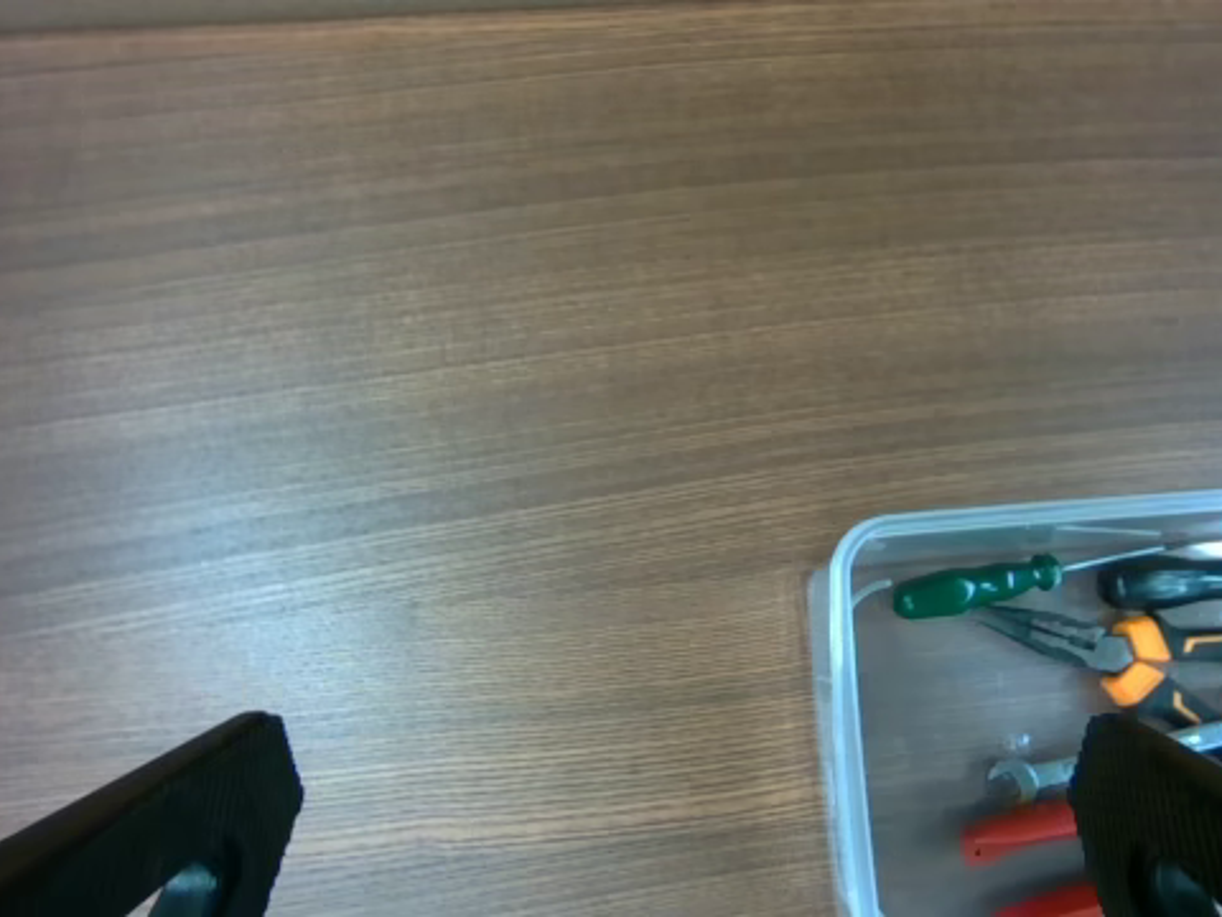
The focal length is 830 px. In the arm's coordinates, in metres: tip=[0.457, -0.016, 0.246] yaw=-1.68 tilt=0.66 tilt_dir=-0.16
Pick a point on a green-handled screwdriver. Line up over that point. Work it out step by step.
Green-handled screwdriver: at (953, 589)
Going straight down, the gripper lands at: (662, 667)
Gap right in the image ≈ 0.119 m
Gap up in the image ≈ 0.033 m
Image right, in the arm's axes = (cos(yaw), sin(yaw)) = (cos(-1.68), sin(-1.68)) = (-0.109, -0.994)
Image up, in the arm's axes = (-sin(yaw), cos(yaw)) = (0.994, -0.109)
Move = gap right * image right + gap up * image up = 0.119 * (-0.109, -0.994) + 0.033 * (0.994, -0.109) = (0.020, -0.122) m
Target = tip + move = (0.457, -0.016) + (0.020, -0.122) = (0.477, -0.138) m
Length of the move = sqrt(0.020^2 + (-0.122)^2) = 0.124 m
Lined up before the move (within 0.02 m)? 0.124 >= 0.02, so no
